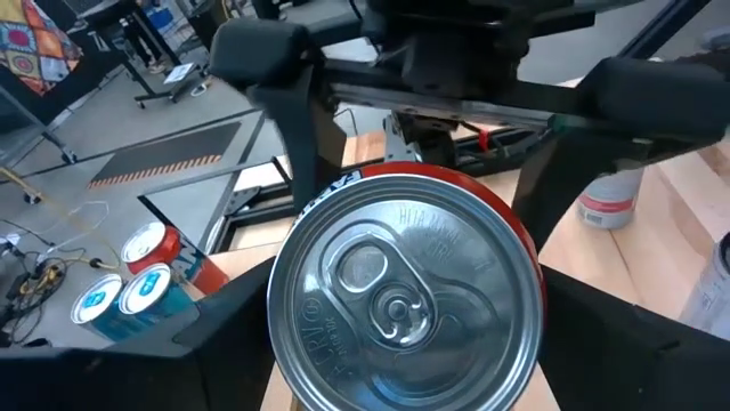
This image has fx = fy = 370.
(1) Suppose a light puff of air blows the silver-topped can at 406,297 slightly toward the camera's left. Do the silver-topped can at 406,297 and the red cola can at 157,244 end up closer together or further apart?
Solution: closer together
(2) Scanning the image column by column from right to left, which do you reach first, the silver-topped can at 406,297 or the blue-and-silver can at 155,297?
Solution: the silver-topped can
(3) If the only one of the silver-topped can at 406,297 and the blue-and-silver can at 155,297 left unmoved is the one nearest the lens, is the silver-topped can at 406,297 left unmoved?
Solution: yes
(4) To separate the blue-and-silver can at 155,297 from the gripper, is it good advice to move the blue-and-silver can at 155,297 toward the camera image's right?
Solution: no
